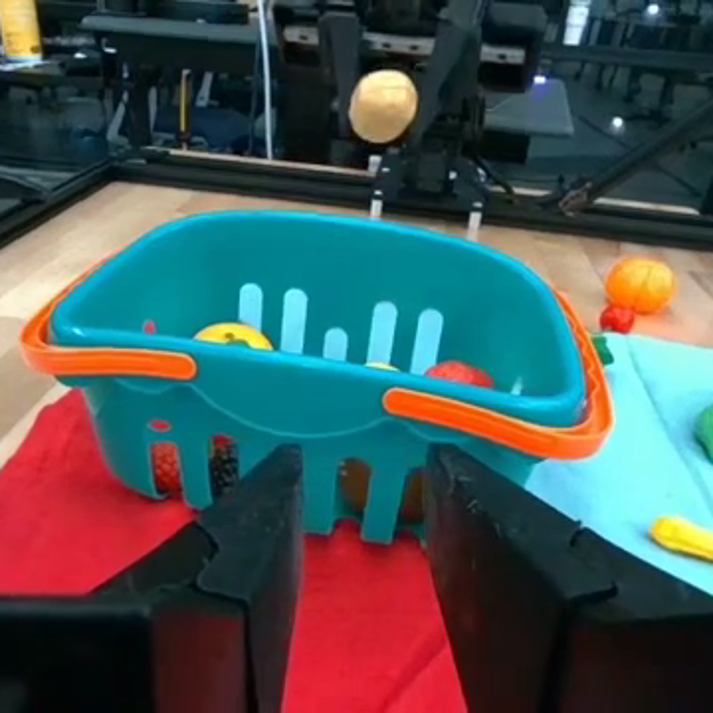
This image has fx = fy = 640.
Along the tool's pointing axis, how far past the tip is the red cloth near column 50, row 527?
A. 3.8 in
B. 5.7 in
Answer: B.
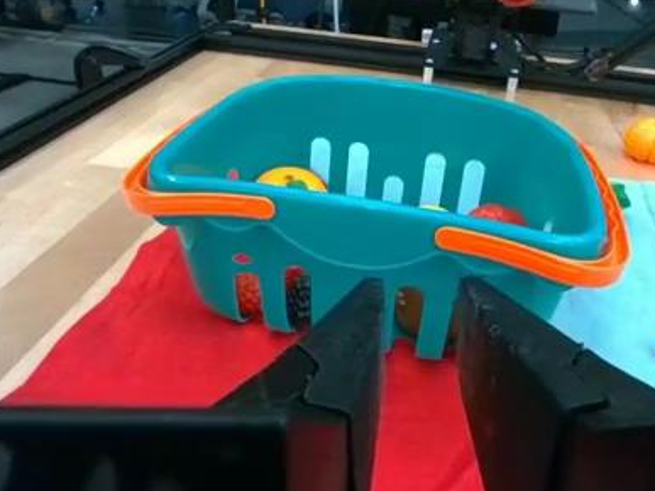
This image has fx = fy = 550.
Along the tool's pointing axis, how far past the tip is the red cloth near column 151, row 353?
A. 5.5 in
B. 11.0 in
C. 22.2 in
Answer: A.
